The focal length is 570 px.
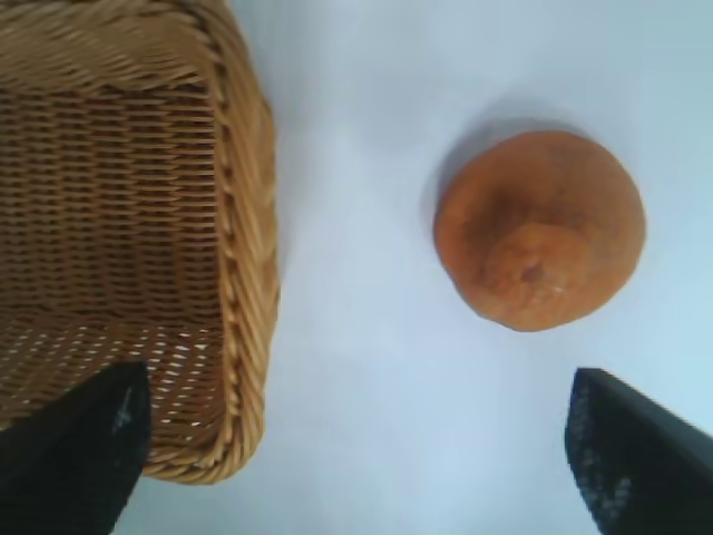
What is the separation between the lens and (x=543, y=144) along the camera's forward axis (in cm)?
23.4

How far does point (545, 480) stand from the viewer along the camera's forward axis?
0.989 feet

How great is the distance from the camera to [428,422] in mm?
306

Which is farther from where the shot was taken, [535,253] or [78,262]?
[78,262]

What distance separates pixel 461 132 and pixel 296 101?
79 mm

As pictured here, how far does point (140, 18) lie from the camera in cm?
20.1

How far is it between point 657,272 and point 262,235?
17.9 centimetres

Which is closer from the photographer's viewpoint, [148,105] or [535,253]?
[535,253]

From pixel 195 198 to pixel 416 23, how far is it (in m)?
0.138

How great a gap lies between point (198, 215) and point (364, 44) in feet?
0.389

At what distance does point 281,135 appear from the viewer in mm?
278

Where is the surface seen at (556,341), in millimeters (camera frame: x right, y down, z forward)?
(96, 42, 281)

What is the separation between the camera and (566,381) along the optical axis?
0.934ft

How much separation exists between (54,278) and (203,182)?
10.9 centimetres

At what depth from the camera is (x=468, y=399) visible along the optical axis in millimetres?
298

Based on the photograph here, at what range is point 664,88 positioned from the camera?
24.2cm

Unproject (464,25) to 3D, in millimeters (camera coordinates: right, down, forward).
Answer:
(45, -101, 251)

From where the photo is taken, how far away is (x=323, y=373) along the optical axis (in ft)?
1.014

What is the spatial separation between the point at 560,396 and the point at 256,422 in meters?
0.156

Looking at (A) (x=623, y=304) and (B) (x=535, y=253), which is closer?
(B) (x=535, y=253)

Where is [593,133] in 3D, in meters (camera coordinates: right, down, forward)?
(0.102, -0.053, 0.251)
